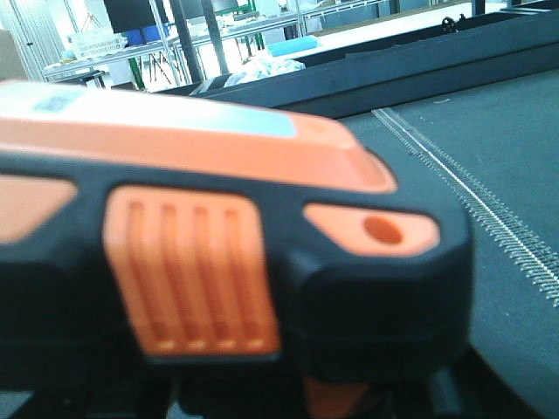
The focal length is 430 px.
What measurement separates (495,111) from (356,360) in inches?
23.05

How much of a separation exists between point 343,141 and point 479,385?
0.171ft

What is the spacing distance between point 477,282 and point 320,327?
258 mm

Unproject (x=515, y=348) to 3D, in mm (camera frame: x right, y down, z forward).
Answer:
(131, 83, 239)

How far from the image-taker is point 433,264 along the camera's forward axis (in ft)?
0.198

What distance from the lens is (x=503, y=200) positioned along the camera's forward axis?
1.235 feet

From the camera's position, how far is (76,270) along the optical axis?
5.7cm

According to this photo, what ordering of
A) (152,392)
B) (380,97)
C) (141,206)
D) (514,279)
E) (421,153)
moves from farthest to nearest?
(380,97) → (421,153) → (514,279) → (152,392) → (141,206)

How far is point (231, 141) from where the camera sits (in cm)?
7.5

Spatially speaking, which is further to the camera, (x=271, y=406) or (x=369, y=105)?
(x=369, y=105)

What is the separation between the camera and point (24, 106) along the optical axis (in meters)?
0.077

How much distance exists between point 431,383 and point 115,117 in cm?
7.3

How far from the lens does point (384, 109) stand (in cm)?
69.5

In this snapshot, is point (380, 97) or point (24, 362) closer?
point (24, 362)

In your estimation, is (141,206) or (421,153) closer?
(141,206)

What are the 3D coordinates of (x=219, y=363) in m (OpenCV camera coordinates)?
(-0.009, 0.026, 0.068)

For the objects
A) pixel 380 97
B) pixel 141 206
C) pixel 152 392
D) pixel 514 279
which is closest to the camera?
pixel 141 206

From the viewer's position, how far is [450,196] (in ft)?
0.243

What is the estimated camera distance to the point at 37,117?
2.87 inches

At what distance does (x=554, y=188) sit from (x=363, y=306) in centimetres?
37.7

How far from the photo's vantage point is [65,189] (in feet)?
0.205

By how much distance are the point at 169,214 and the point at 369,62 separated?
679 mm

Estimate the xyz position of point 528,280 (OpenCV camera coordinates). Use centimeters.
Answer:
(16.4, 5.4, 28.4)
